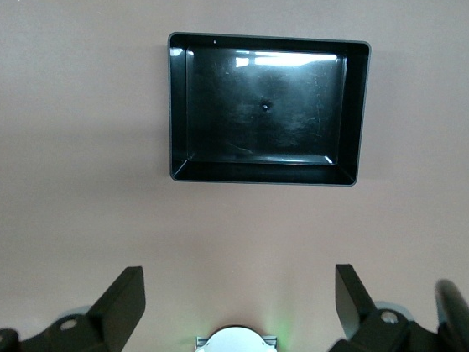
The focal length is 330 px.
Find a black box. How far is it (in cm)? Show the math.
Location: (176, 109)
Endpoints: (170, 106), (363, 114)
Span in pixels = √((363 − 170)² + (114 − 106)²) = 193 px
True span ≈ 33.4 cm
Depth = focal length × true span / span in pixels = 330 × 33.4 / 193 = 57.1 cm
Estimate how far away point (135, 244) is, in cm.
68.3
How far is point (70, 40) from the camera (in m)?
0.590
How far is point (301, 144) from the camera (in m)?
0.645
